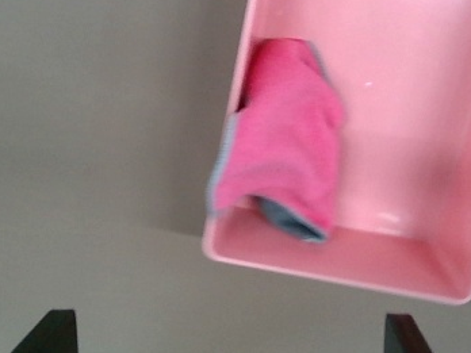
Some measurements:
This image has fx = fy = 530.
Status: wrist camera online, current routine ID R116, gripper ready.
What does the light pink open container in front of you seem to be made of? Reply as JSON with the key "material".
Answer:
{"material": "plastic"}
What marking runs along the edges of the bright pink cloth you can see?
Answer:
It has a greyish-blue border along its edges.
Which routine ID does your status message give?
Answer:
R116
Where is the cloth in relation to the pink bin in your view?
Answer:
In the bin, against its left side
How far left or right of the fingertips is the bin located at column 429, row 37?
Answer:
0.167m to the right
